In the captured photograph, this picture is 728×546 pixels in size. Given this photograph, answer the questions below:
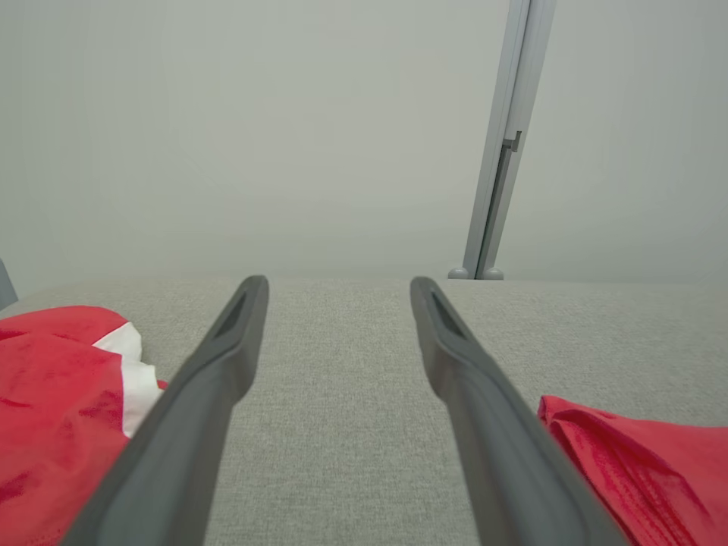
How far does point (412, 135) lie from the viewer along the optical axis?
621 millimetres

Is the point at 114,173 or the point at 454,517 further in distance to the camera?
the point at 114,173

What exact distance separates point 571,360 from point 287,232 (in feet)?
1.717

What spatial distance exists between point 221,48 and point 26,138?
1.288ft

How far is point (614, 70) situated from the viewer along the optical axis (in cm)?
58.3

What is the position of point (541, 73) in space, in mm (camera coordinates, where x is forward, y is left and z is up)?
(584, -283, 318)

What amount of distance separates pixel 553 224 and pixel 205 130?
649 mm

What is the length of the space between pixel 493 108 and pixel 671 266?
50.0 centimetres

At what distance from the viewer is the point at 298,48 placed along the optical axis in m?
0.557

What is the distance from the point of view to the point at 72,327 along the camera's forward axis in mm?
263

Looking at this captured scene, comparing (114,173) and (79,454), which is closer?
(79,454)

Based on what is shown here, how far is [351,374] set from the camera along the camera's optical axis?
280 mm

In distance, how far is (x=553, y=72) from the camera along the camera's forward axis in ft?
1.917

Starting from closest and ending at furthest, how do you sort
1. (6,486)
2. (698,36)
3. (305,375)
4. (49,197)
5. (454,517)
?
1. (6,486)
2. (454,517)
3. (305,375)
4. (698,36)
5. (49,197)

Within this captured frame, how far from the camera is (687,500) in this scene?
6.14 inches

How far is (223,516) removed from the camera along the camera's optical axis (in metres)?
0.187

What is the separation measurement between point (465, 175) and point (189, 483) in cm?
66.5

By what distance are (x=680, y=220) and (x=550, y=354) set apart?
61.8 centimetres

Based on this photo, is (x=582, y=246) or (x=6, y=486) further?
(x=582, y=246)

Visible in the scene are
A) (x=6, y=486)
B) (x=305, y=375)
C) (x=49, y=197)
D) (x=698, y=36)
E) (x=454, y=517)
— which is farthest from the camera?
(x=49, y=197)

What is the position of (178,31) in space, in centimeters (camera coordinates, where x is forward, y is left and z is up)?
(54.0, 28.5, 37.2)

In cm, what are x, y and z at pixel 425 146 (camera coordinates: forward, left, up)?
(63.0, -10.5, 21.4)

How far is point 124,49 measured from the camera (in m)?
0.548
